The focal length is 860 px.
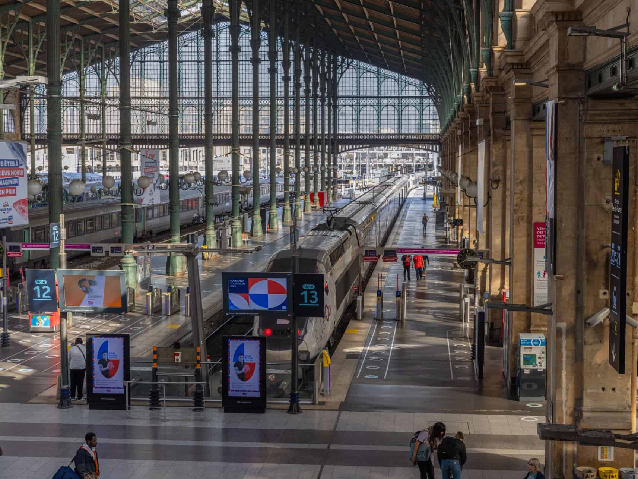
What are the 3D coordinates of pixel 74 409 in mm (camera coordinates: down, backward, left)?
(4248, -21635, 6120)

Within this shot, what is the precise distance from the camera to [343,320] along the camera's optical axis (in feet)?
117

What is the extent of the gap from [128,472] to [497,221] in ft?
56.8

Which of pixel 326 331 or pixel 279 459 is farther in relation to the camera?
pixel 326 331

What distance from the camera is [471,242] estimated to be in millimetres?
44698

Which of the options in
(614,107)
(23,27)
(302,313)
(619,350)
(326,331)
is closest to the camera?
(619,350)

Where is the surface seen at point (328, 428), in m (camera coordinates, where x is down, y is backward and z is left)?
(4.37, -19.94, -0.22)

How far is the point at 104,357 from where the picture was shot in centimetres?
2147

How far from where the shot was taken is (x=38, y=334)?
30.8 metres

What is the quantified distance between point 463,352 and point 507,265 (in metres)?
3.33

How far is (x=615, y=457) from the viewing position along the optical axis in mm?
16447

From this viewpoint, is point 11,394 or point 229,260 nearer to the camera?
point 11,394

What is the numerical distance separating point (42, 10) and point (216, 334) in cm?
3863

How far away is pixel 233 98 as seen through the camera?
179 feet

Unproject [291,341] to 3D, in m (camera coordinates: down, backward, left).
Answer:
(2.84, -24.15, 0.78)

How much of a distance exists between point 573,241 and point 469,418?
608 cm

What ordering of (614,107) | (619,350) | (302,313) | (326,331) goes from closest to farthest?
(619,350)
(614,107)
(302,313)
(326,331)

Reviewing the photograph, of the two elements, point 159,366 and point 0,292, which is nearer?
point 159,366

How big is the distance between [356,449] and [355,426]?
1724mm

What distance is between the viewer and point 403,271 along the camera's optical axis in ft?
154

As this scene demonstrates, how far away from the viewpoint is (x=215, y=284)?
4200 cm

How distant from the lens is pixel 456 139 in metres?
64.1

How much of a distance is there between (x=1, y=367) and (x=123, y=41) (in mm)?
15612
